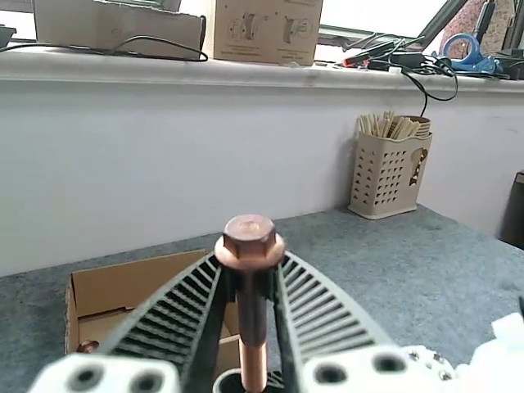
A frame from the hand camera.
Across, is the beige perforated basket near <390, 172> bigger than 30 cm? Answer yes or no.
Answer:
No
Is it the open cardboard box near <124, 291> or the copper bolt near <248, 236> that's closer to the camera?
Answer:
The copper bolt
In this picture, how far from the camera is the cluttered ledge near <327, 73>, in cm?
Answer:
60.4 cm
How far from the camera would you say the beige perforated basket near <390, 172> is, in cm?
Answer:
69.0 cm
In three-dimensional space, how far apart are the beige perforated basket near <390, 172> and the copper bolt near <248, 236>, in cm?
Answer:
63.3 cm
